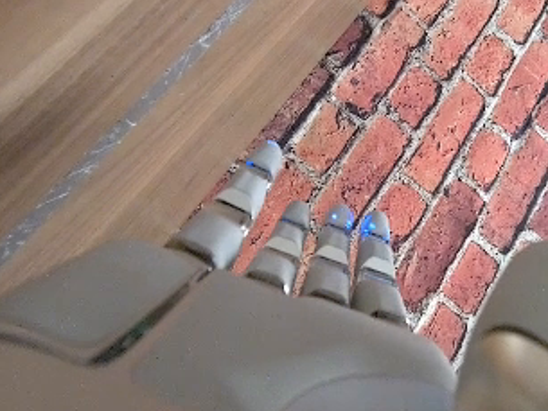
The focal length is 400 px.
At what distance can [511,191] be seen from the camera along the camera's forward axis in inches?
20.85

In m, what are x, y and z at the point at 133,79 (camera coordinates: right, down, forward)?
(-0.073, -0.064, 0.241)

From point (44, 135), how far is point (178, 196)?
22.2 cm

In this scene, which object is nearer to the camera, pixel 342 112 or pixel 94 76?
pixel 94 76

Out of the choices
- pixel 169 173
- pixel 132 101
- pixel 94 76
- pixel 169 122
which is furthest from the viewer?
pixel 169 173

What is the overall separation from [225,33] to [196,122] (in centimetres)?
8.1

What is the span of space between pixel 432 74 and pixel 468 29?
0.102 metres

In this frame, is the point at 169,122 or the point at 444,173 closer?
the point at 169,122

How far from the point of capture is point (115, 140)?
26.9cm

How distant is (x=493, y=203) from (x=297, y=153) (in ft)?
0.946

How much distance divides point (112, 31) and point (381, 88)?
1.394 ft

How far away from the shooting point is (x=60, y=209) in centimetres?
27.0

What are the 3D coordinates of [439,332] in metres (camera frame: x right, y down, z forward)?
(0.218, 0.156, 0.494)

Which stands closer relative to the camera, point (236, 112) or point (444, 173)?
point (236, 112)

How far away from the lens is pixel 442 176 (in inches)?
20.91

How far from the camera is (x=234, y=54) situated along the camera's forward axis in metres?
0.322

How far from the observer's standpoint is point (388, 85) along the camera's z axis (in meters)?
0.556

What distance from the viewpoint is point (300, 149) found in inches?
21.05

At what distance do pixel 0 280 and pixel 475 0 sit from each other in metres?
0.665

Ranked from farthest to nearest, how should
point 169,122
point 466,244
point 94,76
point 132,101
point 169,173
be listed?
point 466,244 > point 169,173 > point 169,122 > point 132,101 > point 94,76

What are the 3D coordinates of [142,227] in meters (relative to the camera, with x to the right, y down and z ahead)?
(-0.115, 0.018, 0.409)

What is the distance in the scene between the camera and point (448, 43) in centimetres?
57.1

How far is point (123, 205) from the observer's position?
339mm
